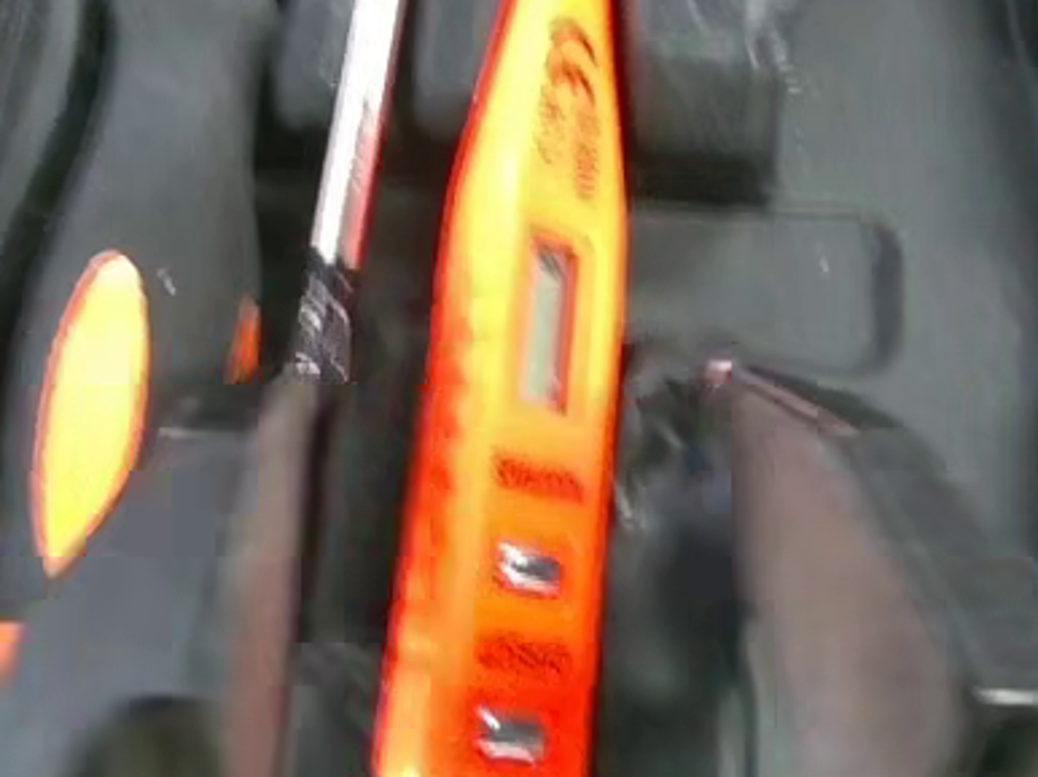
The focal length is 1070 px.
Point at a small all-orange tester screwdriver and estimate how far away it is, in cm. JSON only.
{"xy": [517, 372], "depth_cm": 10.1}
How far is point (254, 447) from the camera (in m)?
0.09
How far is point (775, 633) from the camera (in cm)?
9.7
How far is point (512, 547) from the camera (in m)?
0.10
